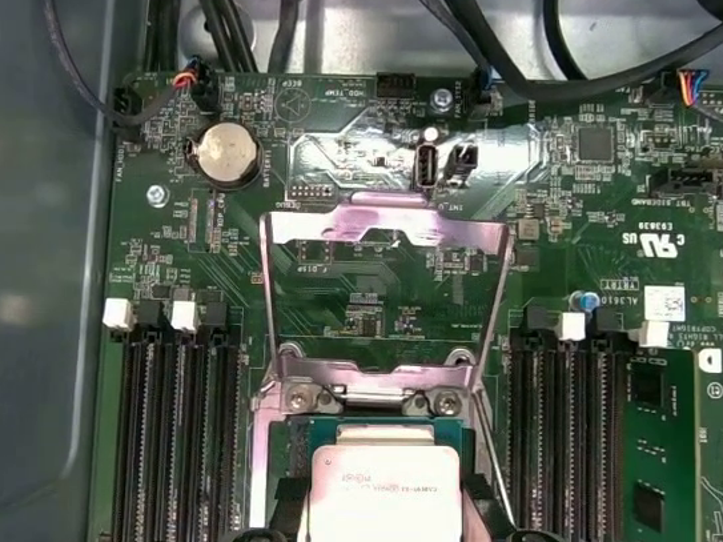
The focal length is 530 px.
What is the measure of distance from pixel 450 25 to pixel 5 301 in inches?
5.25

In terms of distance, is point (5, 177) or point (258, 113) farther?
point (258, 113)

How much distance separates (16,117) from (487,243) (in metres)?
0.14

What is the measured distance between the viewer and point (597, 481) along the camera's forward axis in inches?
6.38

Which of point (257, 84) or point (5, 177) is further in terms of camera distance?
point (257, 84)

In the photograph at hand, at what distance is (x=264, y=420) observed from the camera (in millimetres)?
167

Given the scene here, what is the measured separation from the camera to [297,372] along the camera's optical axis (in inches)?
6.54

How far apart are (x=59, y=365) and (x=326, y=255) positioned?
0.09 meters

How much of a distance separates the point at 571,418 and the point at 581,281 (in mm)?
44

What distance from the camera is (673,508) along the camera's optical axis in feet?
0.46

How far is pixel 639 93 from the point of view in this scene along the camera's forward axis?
181 millimetres

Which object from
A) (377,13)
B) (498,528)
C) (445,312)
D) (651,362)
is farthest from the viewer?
(377,13)

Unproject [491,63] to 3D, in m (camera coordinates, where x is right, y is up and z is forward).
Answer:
(0.037, 0.060, 0.153)

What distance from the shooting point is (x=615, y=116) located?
0.590 feet

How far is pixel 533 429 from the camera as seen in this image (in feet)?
0.54

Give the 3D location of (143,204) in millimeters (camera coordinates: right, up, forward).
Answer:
(-74, 22, 177)

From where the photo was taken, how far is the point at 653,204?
17.6 cm

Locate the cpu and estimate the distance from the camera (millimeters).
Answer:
[384, 517], 148 millimeters
